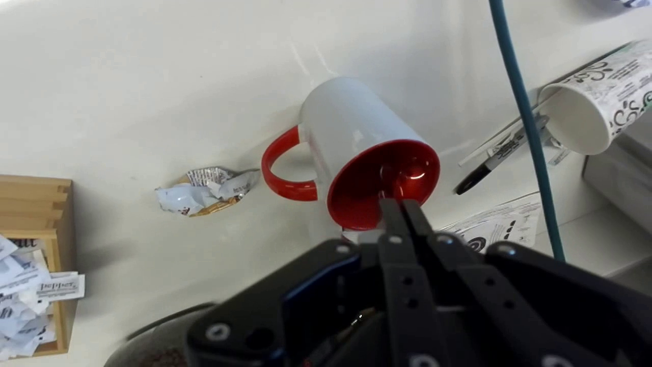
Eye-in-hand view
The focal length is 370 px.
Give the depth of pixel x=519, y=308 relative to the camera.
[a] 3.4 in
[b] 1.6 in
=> a
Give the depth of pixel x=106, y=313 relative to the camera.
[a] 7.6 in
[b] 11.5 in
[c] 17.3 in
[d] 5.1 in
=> c
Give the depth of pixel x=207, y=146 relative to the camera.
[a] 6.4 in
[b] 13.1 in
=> b
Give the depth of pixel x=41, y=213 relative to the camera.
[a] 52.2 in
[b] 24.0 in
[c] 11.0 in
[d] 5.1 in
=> c
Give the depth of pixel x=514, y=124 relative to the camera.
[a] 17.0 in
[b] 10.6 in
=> a
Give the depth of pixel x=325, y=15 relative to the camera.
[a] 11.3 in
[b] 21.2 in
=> a
